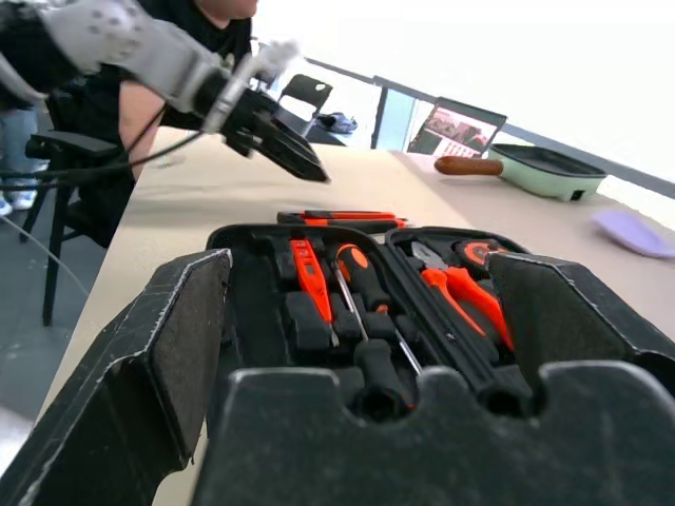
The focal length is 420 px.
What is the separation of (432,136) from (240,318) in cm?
101.7

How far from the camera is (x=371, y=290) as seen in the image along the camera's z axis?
0.30 metres

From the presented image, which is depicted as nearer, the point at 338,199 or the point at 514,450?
the point at 514,450

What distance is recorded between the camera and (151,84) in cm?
34.5

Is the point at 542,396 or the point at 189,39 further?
the point at 189,39

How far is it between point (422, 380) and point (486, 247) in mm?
359

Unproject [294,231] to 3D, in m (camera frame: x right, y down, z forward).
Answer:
(-0.034, -0.015, 0.352)

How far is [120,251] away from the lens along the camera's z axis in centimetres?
32.4

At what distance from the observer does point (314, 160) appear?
1.348 feet

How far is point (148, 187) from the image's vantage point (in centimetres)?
43.2

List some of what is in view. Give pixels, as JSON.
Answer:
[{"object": "person", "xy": [158, 106]}]

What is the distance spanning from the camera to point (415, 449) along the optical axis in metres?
0.04

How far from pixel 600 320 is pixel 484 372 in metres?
0.19

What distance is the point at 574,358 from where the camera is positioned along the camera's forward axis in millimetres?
68

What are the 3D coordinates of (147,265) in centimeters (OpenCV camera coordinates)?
(-14.2, 1.2, 31.4)

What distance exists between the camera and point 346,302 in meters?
0.28

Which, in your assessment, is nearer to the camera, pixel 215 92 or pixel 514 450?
pixel 514 450

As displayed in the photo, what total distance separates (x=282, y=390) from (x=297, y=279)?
0.26 m
